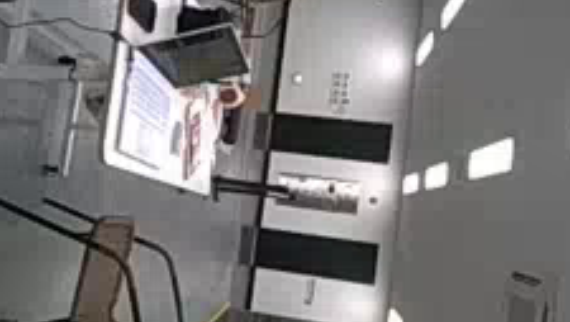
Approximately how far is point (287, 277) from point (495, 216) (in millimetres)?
5027

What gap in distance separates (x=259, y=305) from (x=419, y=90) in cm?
452.1

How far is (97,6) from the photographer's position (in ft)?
8.610

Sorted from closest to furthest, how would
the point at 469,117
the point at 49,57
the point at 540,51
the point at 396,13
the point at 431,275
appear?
the point at 49,57
the point at 540,51
the point at 469,117
the point at 431,275
the point at 396,13

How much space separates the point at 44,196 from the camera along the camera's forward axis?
2.282 m

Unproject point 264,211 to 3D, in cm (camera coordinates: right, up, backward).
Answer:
(-37.6, -86.6, -945.5)

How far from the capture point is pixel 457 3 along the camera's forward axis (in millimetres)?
7308

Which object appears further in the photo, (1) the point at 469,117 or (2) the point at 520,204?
(1) the point at 469,117

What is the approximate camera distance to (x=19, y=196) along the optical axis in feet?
6.818

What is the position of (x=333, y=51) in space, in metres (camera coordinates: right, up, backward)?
(0.724, 1.716, -8.793)

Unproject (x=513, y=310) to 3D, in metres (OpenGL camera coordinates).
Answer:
(1.665, -1.107, -4.290)

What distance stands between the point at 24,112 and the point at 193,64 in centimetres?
102.1

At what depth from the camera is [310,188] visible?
9258 millimetres

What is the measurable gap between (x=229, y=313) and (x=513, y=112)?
18.046 ft

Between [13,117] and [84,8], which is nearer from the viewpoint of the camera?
[13,117]

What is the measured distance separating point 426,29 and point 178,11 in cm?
757.2

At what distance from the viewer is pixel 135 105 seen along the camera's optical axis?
1.263 metres

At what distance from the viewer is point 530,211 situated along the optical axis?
4.405 meters

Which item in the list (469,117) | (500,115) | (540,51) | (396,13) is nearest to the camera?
(540,51)

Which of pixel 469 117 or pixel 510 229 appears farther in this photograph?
pixel 469 117

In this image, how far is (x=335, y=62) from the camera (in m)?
8.809

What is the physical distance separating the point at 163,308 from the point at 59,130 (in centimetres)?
286.6

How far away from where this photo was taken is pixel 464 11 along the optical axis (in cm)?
701.6
